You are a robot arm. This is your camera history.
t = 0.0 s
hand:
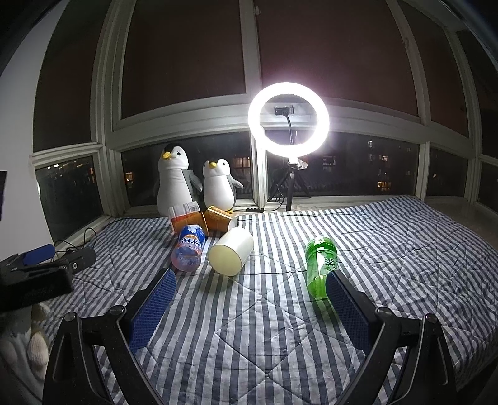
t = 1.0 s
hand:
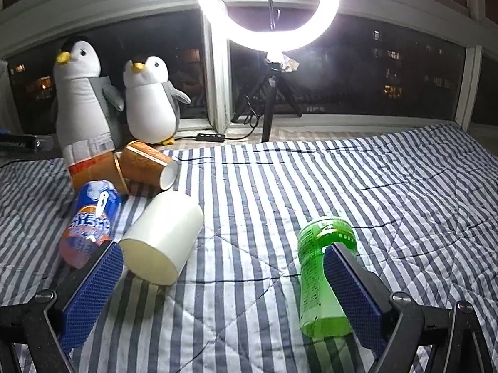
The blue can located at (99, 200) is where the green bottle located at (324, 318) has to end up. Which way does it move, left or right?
left
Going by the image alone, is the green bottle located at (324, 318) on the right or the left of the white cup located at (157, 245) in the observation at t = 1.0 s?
right
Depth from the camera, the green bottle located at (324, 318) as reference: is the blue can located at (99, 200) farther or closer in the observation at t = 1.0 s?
farther
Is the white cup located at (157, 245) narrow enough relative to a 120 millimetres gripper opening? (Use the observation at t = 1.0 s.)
yes
